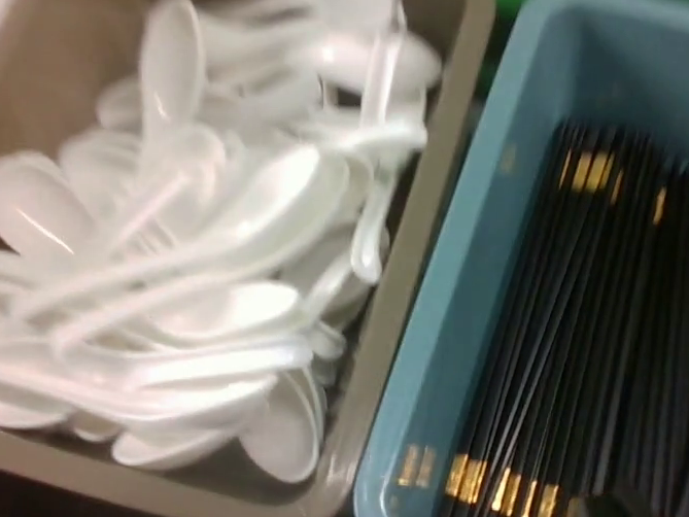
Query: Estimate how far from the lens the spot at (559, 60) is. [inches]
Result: roughly 19.5 inches
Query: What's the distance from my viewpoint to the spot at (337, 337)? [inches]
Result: roughly 17.3 inches
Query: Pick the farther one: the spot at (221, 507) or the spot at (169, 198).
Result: the spot at (169, 198)
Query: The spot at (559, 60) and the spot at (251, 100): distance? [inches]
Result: roughly 6.4 inches
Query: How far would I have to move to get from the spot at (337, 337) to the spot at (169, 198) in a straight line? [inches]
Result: roughly 4.1 inches
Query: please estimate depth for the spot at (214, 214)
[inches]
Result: roughly 18.0 inches
